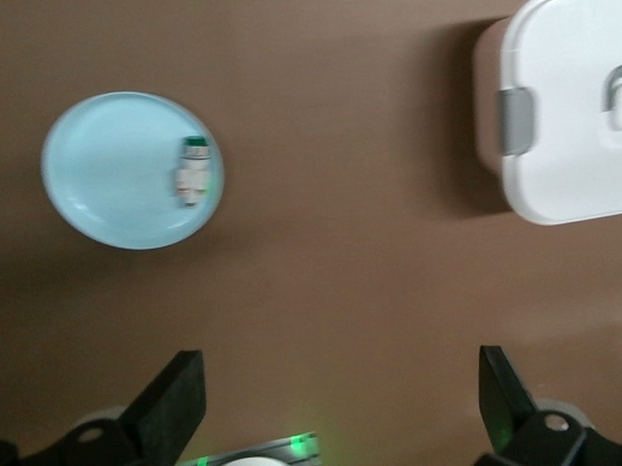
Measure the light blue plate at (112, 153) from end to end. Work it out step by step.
Actual size ≈ 19.1 cm
Edge pixels: (42, 171), (222, 171)
Apparent size = 222 - 42 = 180 px
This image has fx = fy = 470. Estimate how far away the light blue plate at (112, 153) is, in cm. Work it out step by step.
Depth = focal length * actual size / apparent size = 470 * 19.1 / 180 = 49.9 cm
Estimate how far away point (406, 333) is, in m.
0.668
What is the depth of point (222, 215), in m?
0.571
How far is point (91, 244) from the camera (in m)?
0.549
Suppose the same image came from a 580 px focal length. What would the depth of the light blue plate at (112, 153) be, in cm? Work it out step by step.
Depth = focal length * actual size / apparent size = 580 * 19.1 / 180 = 61.5 cm
